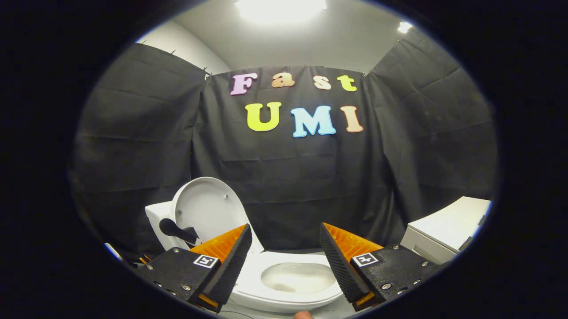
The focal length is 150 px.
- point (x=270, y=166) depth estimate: 1139 millimeters.
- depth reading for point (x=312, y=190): 1114 millimeters.
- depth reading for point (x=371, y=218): 1037 millimeters.
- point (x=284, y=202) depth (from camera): 1100 millimeters.
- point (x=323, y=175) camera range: 1131 millimeters.
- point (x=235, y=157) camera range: 1124 millimeters.
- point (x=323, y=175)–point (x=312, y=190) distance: 165 millimeters.
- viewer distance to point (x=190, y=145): 1038 millimeters.
